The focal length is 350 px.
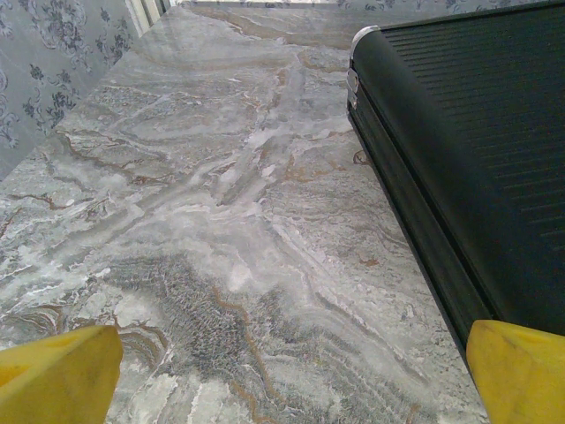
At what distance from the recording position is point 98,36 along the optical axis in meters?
0.36

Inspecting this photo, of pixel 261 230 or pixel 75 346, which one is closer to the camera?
pixel 75 346

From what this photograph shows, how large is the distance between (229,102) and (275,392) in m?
0.21

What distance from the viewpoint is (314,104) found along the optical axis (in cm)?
26.2

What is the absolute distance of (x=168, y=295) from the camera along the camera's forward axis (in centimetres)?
17.2

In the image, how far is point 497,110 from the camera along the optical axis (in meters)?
0.14

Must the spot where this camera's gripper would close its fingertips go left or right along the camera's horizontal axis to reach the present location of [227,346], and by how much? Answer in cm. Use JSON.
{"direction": "left", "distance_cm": 2.8}

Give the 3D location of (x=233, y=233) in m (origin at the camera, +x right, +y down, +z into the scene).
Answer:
(-0.030, 0.012, 0.193)

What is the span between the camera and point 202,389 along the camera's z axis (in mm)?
144

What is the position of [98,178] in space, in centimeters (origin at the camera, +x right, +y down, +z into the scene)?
(-12.5, -2.2, 22.8)

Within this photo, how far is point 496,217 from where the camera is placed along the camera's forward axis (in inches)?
4.43

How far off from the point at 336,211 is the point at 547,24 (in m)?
0.15

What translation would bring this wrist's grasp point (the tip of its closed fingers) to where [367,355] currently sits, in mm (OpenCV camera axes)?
(33, 26, 55)

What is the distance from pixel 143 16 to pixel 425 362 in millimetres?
467

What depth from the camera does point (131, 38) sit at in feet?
1.35

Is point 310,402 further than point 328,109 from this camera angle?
No

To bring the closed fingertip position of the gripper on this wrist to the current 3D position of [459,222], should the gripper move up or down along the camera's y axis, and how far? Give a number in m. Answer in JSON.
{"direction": "up", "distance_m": 0.032}

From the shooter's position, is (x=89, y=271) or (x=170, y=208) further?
(x=170, y=208)

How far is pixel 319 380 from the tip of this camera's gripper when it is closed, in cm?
6.3

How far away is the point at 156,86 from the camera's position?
0.29 m

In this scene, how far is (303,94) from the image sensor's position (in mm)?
271

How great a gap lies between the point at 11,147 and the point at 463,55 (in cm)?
33.4

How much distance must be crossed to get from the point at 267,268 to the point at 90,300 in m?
0.09

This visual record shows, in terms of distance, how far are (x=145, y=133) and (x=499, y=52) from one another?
0.23 metres

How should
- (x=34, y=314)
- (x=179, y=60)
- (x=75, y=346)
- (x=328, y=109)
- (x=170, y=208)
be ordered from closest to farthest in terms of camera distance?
(x=75, y=346)
(x=34, y=314)
(x=170, y=208)
(x=328, y=109)
(x=179, y=60)

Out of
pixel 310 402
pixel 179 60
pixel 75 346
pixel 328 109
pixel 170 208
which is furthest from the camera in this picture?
pixel 179 60

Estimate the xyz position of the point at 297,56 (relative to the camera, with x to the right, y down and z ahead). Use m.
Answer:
(0.010, -0.138, 0.307)
